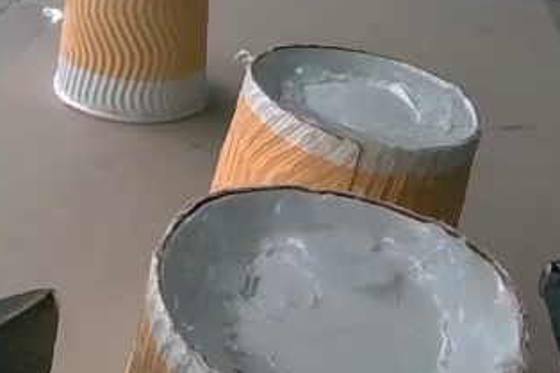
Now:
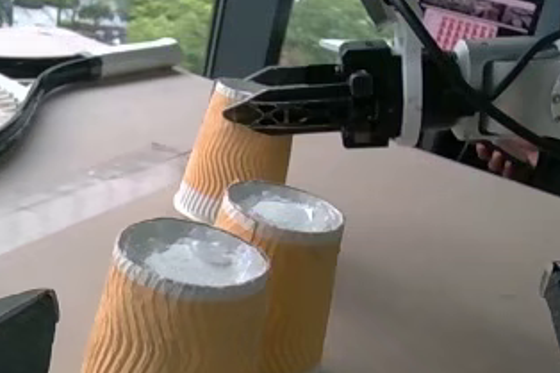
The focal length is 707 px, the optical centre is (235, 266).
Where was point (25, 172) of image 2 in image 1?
out of view
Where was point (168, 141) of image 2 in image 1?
out of view
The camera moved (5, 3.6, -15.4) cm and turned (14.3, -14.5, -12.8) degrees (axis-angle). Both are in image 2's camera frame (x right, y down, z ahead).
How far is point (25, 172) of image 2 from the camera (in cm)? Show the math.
In image 1: out of view, so can't triangulate
Depth by eye ≈ 48.9 cm
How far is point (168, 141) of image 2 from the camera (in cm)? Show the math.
In image 1: out of view, so can't triangulate
Depth by eye ≈ 61.6 cm
